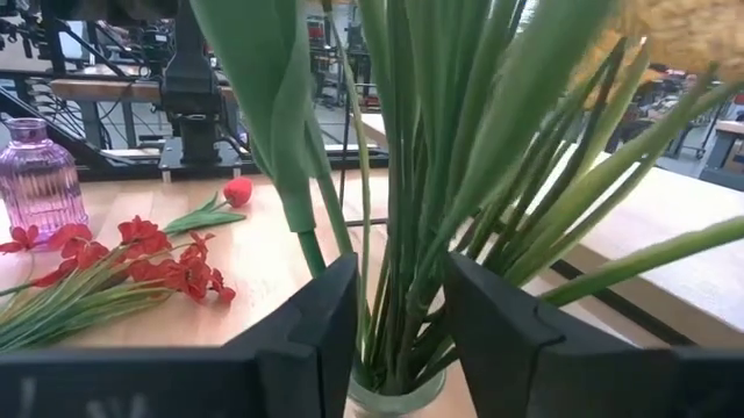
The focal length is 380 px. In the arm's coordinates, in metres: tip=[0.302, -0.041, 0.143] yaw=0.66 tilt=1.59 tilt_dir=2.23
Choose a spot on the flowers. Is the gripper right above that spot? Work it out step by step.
Flowers: at (452, 174)
Spot straight below the gripper: (398, 352)
Offset right in the picture ≈ 0.011 m
Offset up in the picture ≈ 0.006 m
Picture right, in the arm's axes = (cos(yaw), sin(yaw)) = (cos(0.66), sin(0.66)) = (0.790, 0.613)
Picture up, in the arm's axes = (-sin(yaw), cos(yaw)) = (-0.613, 0.790)
Move = offset right * picture right + offset up * picture up = 0.011 * (0.790, 0.613) + 0.006 * (-0.613, 0.790) = (0.005, 0.011) m
Goal = tip + move = (0.302, -0.041) + (0.005, 0.011) = (0.307, -0.030) m
Length of the move = sqrt(0.005^2 + 0.011^2) = 0.012 m
Lined up (within 0.02 m)? 0.012 < 0.02, so yes
